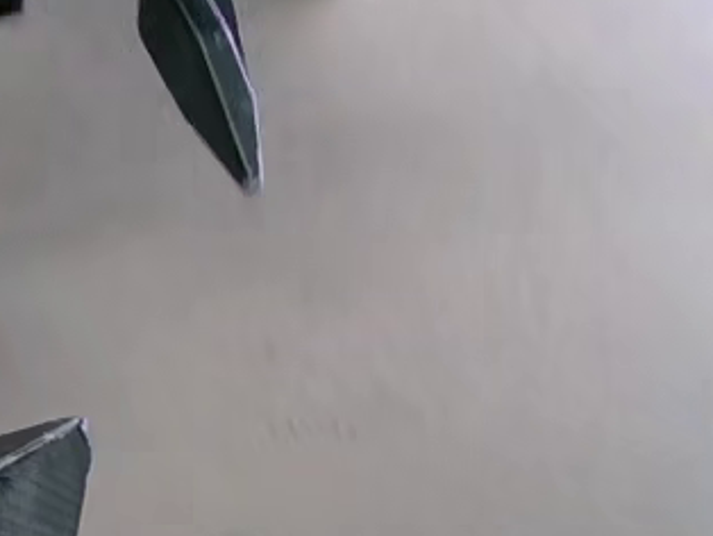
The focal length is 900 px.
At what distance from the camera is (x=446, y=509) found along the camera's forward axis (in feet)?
0.624

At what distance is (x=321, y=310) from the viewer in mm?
216

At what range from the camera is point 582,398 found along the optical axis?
0.675ft

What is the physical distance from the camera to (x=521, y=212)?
0.767 feet

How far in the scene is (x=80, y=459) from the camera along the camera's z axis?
0.096 meters

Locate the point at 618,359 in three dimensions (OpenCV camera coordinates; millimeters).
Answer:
(61, 22, 212)

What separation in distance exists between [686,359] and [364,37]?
12.8 centimetres

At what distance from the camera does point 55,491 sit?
0.089 meters

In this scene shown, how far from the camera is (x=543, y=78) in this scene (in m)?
0.260

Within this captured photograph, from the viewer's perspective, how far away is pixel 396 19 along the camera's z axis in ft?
0.890

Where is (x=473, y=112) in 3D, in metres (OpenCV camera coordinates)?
(0.032, -0.042, 0.252)

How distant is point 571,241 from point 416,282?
0.136ft

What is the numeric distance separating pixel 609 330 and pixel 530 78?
0.082 metres

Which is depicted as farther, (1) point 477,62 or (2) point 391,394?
(1) point 477,62

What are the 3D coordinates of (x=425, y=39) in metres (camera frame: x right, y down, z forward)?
(0.020, -0.066, 0.268)

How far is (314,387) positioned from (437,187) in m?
0.065

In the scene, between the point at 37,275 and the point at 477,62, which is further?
the point at 477,62

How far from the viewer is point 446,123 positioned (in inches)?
9.82

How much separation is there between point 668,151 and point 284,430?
130 mm

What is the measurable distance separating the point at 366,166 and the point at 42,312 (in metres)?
0.090
